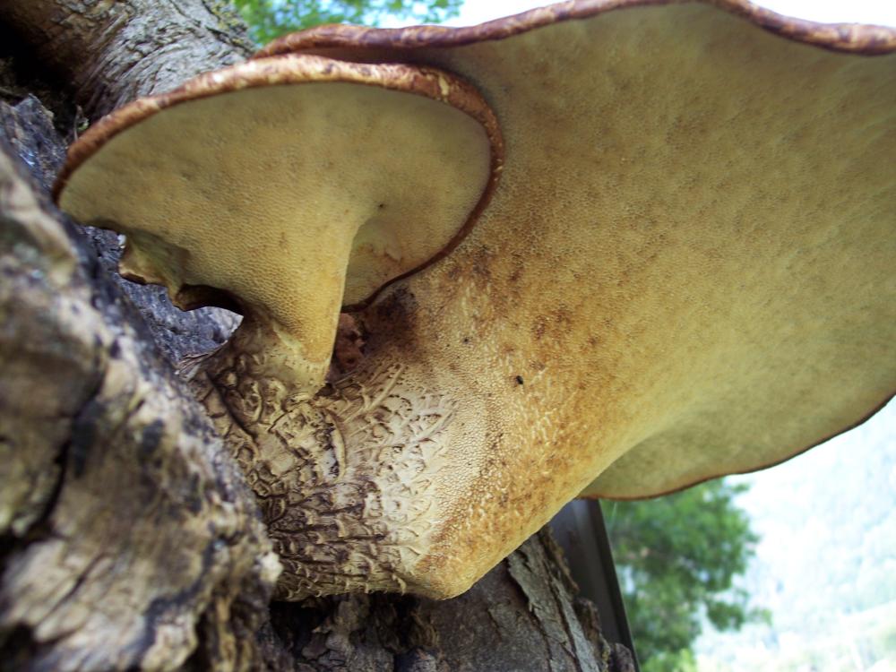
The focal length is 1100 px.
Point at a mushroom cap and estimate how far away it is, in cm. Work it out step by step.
Location: (288, 181)
Edge pixels: (62, 202), (499, 159)
Apparent size = √((499 − 62)² + (202 − 159)²) = 439 px
Actual size ≈ 10.9 cm
Depth = focal length × actual size / apparent size = 1100 × 10.9 / 439 = 27.3 cm
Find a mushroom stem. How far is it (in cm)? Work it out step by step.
Location: (264, 370)
Edge pixels: (214, 386), (331, 347)
Apparent size = √((331 − 214)² + (386 − 347)²) = 123 px
Actual size ≈ 3.4 cm
Depth = focal length × actual size / apparent size = 1100 × 3.4 / 123 = 30.4 cm
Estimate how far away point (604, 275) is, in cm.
31.6
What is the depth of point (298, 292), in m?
0.294
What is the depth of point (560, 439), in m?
0.326
